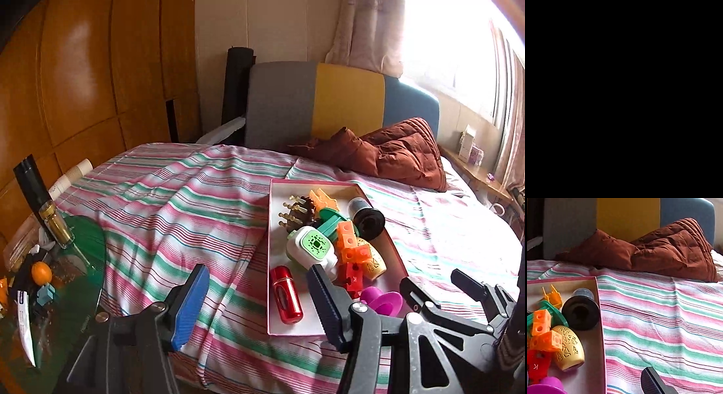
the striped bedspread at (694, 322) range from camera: 32.5 cm
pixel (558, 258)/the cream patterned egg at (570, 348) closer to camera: the cream patterned egg at (570, 348)
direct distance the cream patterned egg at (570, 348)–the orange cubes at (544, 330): 4.0 cm
